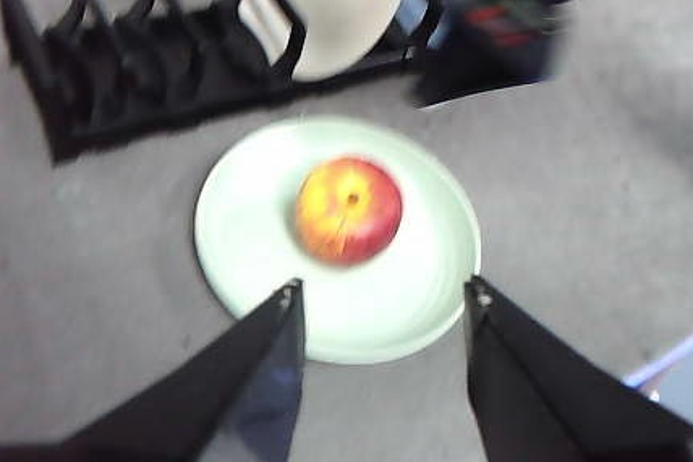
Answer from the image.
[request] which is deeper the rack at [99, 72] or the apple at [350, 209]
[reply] the rack
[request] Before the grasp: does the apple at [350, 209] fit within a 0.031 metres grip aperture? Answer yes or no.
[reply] no
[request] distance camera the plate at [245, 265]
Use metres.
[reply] 0.50 metres
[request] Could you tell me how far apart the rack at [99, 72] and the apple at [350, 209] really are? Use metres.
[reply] 0.23 metres
